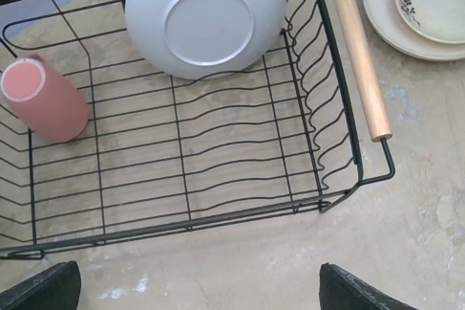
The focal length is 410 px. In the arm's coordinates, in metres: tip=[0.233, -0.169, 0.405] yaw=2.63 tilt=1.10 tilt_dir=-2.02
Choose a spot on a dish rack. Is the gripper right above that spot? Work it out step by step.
Dish rack: pixel (220, 151)
Going straight down, the gripper lands at: (247, 301)
Offset right in the image: about -0.036 m
Offset up in the image: about 0.200 m
Image right, in the arm's axes = (cos(yaw), sin(yaw)) = (cos(2.63), sin(2.63)) = (-0.872, 0.490)
Image up, in the arm's axes = (-sin(yaw), cos(yaw)) = (-0.490, -0.872)
Move = offset right * image right + offset up * image up = -0.036 * (-0.872, 0.490) + 0.200 * (-0.490, -0.872) = (-0.067, -0.192) m
Target = tip + move = (0.233, -0.169) + (-0.067, -0.192) = (0.166, -0.361) m
Length of the move = sqrt((-0.067)^2 + (-0.192)^2) = 0.203 m
Lined up (within 0.02 m)? 0.203 >= 0.02, so no
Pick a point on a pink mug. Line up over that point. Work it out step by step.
Pink mug: pixel (45, 99)
Going straight down, the gripper lands at: (247, 301)
Offset right in the image: about -0.236 m
Offset up in the image: about 0.231 m
Image right, in the arm's axes = (cos(yaw), sin(yaw)) = (cos(2.63), sin(2.63)) = (-0.872, 0.490)
Image up, in the arm's axes = (-sin(yaw), cos(yaw)) = (-0.490, -0.872)
Move = offset right * image right + offset up * image up = -0.236 * (-0.872, 0.490) + 0.231 * (-0.490, -0.872) = (0.093, -0.317) m
Target = tip + move = (0.233, -0.169) + (0.093, -0.317) = (0.326, -0.486) m
Length of the move = sqrt(0.093^2 + (-0.317)^2) = 0.330 m
Lined up before the move (within 0.02 m)? 0.330 >= 0.02, so no
